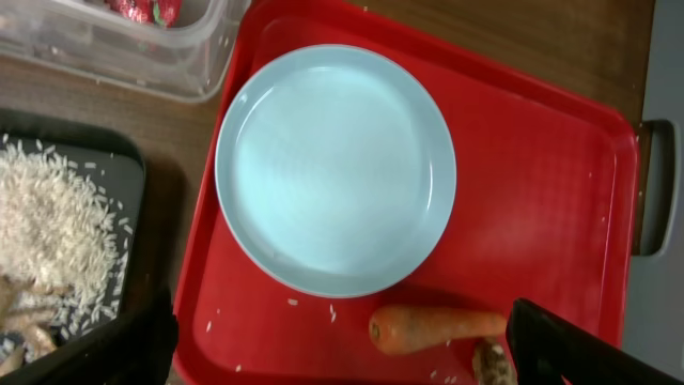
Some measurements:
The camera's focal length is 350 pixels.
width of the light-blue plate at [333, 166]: 186 mm.
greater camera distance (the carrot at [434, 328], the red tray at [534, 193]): The red tray.
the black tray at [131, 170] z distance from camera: 232 mm.
